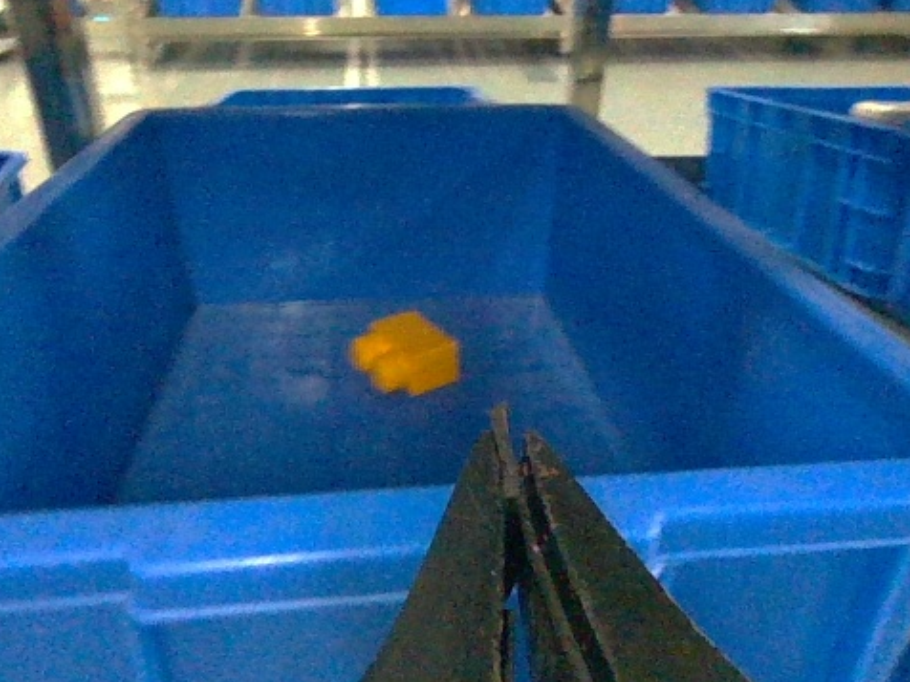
In this picture, how far from the camera is the large deep blue bin at <148, 551>?
about 16.9 cm

Can you tell whether the yellow block is broader than 5 cm? Yes or no?
yes

Depth of the yellow block from the viewer?
about 55.3 cm

